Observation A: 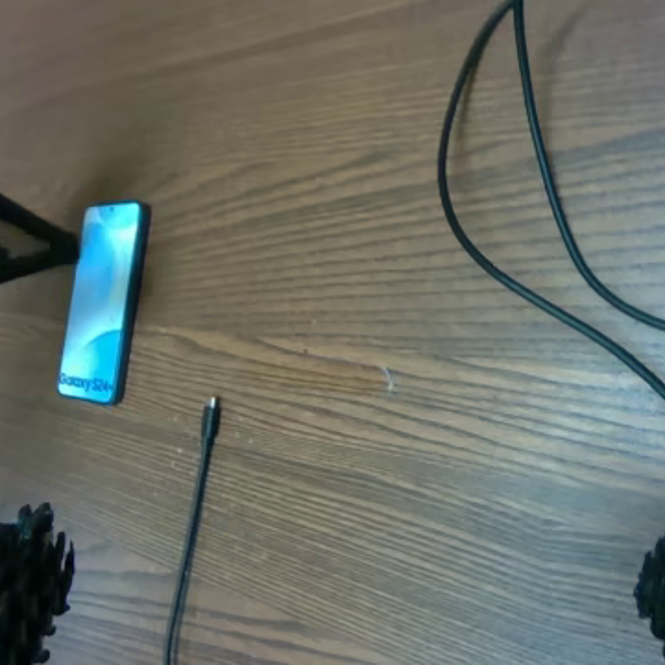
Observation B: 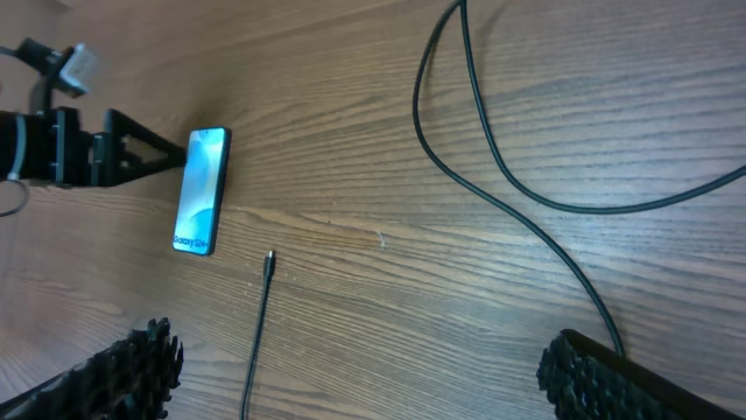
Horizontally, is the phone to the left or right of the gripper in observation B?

left

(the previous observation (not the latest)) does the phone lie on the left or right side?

left

